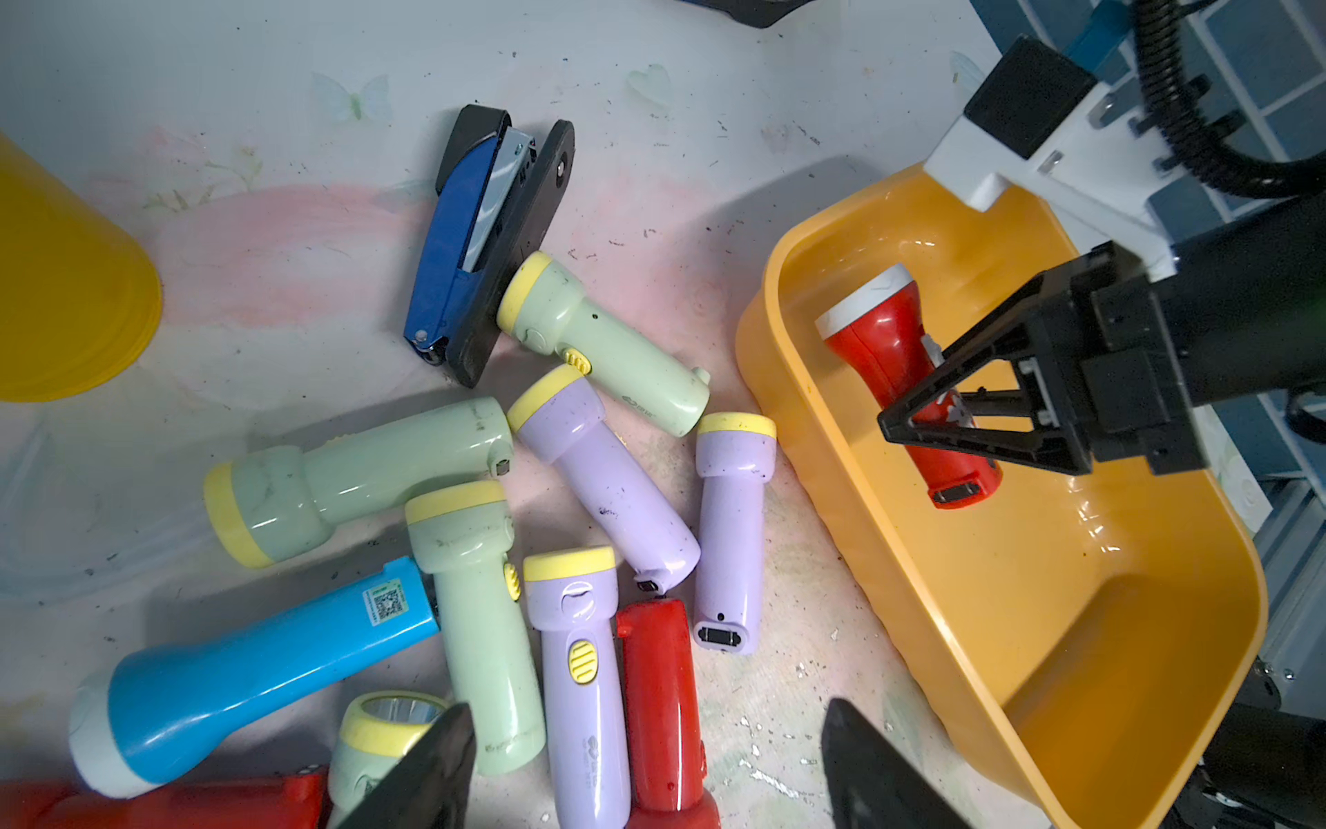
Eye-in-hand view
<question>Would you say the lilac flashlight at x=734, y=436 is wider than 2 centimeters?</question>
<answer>yes</answer>
